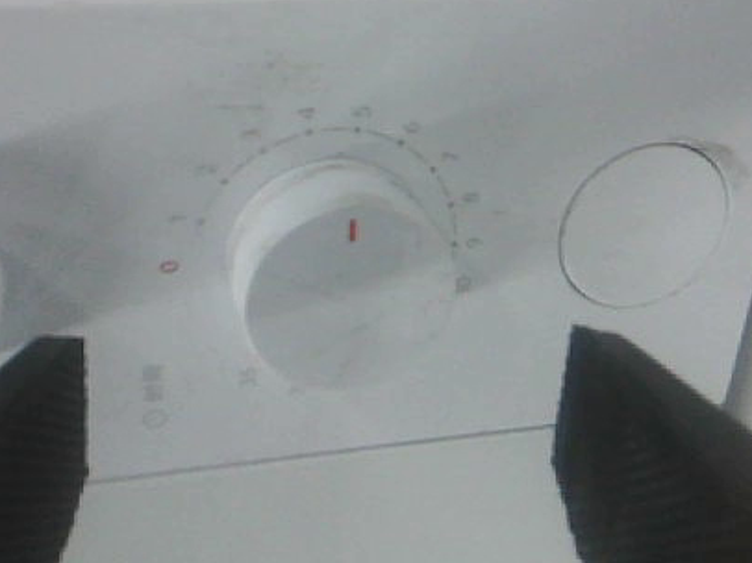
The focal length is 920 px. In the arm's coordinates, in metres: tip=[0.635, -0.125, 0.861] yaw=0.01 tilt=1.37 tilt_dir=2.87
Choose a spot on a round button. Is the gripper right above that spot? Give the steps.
Round button: pixel (343, 275)
Spot straight below the gripper: right of the image
Offset right in the image ≈ -0.028 m
Offset up in the image ≈ 0.010 m
Image right, in the arm's axes = (cos(yaw), sin(yaw)) = (cos(0.01), sin(0.01)) = (1.000, 0.010)
Image up, in the arm's axes = (-sin(yaw), cos(yaw)) = (-0.010, 1.000)
Move = offset right × image right + offset up × image up = -0.028 × (1.000, 0.010) + 0.010 × (-0.010, 1.000) = (-0.028, 0.010) m
New position = tip + move = (0.635, -0.125) + (-0.028, 0.010) = (0.607, -0.115) m
Length of the move = √((-0.028)² + 0.010²) = 0.030 m
Lined up (within 0.02 m)? 0.030 ≥ 0.02, so no
